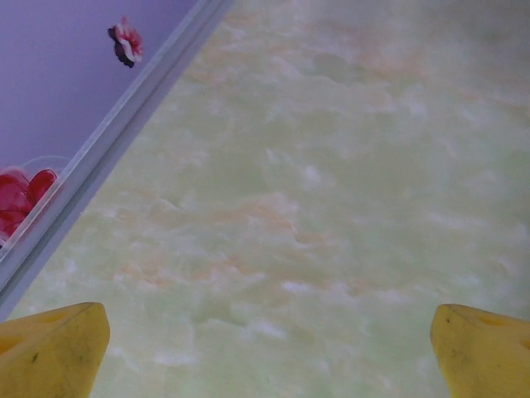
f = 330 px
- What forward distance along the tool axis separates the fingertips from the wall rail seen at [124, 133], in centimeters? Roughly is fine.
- 18 centimeters
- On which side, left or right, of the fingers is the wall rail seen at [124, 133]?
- left
